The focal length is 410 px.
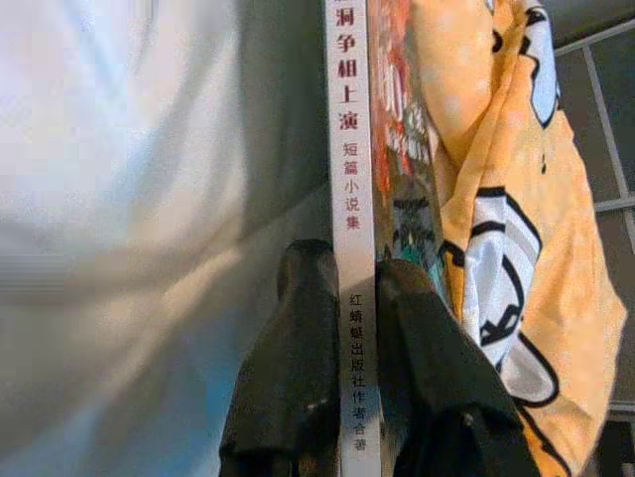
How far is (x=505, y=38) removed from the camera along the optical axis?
25.9 centimetres

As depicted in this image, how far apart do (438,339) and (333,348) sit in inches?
0.69

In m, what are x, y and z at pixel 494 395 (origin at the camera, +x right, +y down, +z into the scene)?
(0.027, 0.024, 0.063)

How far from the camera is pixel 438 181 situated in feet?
0.786

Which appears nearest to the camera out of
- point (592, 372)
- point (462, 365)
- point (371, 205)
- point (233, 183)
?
point (462, 365)

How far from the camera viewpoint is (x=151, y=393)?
0.285ft

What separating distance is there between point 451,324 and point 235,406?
0.127ft

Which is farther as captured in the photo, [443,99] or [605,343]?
[605,343]

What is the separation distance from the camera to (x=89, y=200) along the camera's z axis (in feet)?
0.250

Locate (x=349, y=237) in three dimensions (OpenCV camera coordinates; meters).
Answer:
(0.006, 0.000, 0.089)

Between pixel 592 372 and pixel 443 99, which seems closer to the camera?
pixel 443 99

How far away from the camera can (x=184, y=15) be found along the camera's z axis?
9.6cm

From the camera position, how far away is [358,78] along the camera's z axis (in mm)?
89

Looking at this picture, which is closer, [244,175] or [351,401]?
[351,401]

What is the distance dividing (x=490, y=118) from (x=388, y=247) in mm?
168

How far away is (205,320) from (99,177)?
0.136 feet

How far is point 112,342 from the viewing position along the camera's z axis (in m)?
0.082

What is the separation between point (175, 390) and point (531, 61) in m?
0.273

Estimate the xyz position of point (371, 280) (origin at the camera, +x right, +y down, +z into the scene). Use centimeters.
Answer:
(1.1, 0.9, 8.8)

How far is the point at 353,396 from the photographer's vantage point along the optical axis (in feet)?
0.295

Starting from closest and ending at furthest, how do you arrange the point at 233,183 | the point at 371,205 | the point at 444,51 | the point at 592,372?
the point at 371,205 → the point at 233,183 → the point at 444,51 → the point at 592,372

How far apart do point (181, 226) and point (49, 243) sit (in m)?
0.028

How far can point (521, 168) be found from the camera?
0.740ft
